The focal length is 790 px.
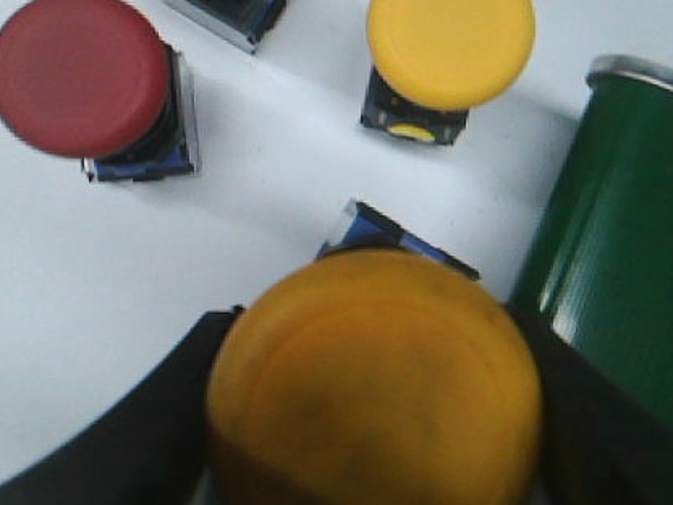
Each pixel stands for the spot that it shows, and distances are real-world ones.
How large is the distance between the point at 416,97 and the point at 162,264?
4.22 inches

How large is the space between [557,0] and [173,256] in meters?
0.146

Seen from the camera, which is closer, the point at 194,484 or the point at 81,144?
the point at 194,484

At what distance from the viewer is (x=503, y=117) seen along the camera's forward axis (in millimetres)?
248

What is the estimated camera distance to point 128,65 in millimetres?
170

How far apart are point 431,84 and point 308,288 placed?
8.8 centimetres

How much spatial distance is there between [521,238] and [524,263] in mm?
61

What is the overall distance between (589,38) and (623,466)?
200 millimetres

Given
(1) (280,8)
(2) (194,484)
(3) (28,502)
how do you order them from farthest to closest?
(1) (280,8), (2) (194,484), (3) (28,502)

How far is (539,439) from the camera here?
0.098 meters

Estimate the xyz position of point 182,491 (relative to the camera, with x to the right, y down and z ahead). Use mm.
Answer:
(-16, 25, 87)

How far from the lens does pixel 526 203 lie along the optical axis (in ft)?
0.814

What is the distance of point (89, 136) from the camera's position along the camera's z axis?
0.170m

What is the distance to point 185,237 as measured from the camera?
24.5cm

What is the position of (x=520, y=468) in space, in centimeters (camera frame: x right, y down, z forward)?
(2.2, 2.5, 9.5)

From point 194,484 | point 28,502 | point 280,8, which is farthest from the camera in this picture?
point 280,8

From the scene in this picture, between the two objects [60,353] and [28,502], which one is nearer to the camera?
[28,502]

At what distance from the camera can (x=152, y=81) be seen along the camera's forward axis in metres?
0.171

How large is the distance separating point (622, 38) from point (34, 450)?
0.221 metres

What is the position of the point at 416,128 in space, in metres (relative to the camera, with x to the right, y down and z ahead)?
(0.021, -0.033, 0.209)

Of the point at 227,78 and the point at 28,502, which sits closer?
the point at 28,502

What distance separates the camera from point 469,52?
172 millimetres

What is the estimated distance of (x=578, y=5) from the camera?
249mm
